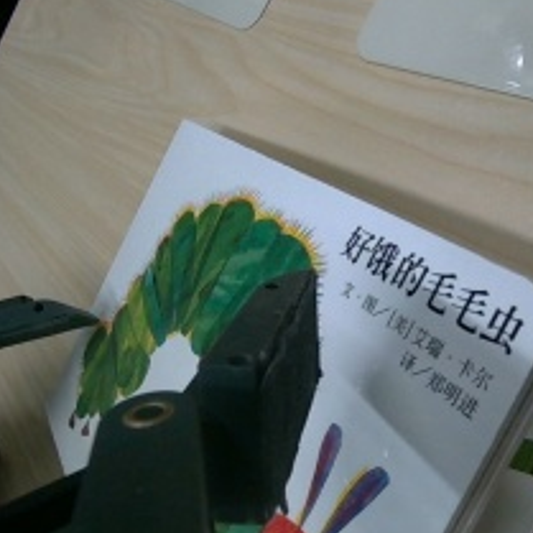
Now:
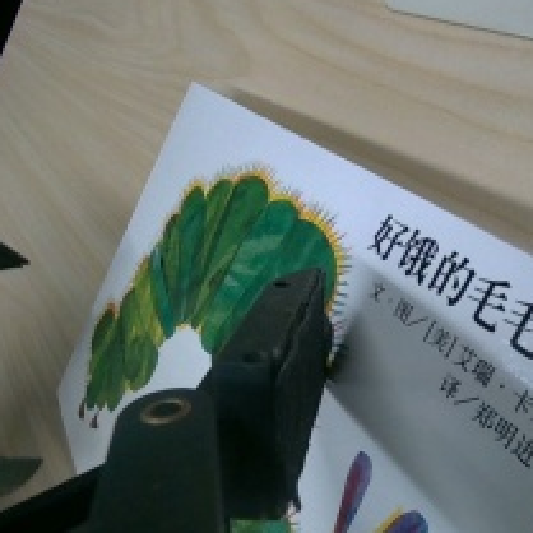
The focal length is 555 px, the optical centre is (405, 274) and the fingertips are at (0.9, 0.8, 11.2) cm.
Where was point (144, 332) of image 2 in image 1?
[136, 343]
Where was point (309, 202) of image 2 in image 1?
[290, 219]
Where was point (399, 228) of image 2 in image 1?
[366, 236]
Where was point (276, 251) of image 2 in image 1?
[260, 262]
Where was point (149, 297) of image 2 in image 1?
[141, 311]
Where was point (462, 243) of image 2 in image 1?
[419, 246]
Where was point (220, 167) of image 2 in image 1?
[210, 192]
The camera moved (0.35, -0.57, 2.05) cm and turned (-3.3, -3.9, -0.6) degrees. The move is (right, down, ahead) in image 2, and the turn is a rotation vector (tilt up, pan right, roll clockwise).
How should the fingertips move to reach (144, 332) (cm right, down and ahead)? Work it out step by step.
Same point in image 1: (136, 343)
Lens distortion: small
With the camera's turn undone = (136, 343) rotated by (3.3, 3.9, 0.6) degrees = (182, 307)
Shift in x = 182 - 144 = 38 px
Pixels from centre = 182 - 405 = -223 px
Depth = (focal length × move right - pixels from centre × move ahead) / shift = (555 × 0.35 - (-223) × 2.05) / 38 = (194.25 - (-457.15)) / 38 = 651.4 / 38 = 17.1 cm
Right of the camera = (x - centre x) × depth / focal length = (144 - 405) × 17.1 / 555 = -8.0 cm
Down from the camera = (y - centre y) × depth / focal length = (332 - 274) × 17.1 / 555 = 1.8 cm
From the fingertips = (right, down, depth) - fingertips = (-8.0, 1.8, 17.1) - (0.9, 0.8, 11.2) = (-8.9, 1.0, 5.9) cm
Between the fingers? no
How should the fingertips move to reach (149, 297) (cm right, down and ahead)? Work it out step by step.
Same point in image 1: (141, 311)
Lens distortion: small
With the camera's turn undone = (141, 311) rotated by (3.3, 3.9, 0.6) degrees = (186, 276)
Shift in x = 186 - 149 = 37 px
Pixels from centre = 186 - 405 = -219 px
Depth = (focal length × move right - pixels from centre × move ahead) / shift = (555 × 0.35 - (-219) × 2.05) / 37 = (194.25 - (-448.95)) / 37 = 643.2 / 37 = 17.4 cm
Right of the camera = (x - centre x) × depth / focal length = (149 - 405) × 17.4 / 555 = -8.0 cm
Down from the camera = (y - centre y) × depth / focal length = (297 - 274) × 17.4 / 555 = 0.7 cm
From the fingertips = (right, down, depth) - fingertips = (-8.0, 0.7, 17.4) - (0.9, 0.8, 11.2) = (-8.9, -0.1, 6.2) cm
Between the fingers? no
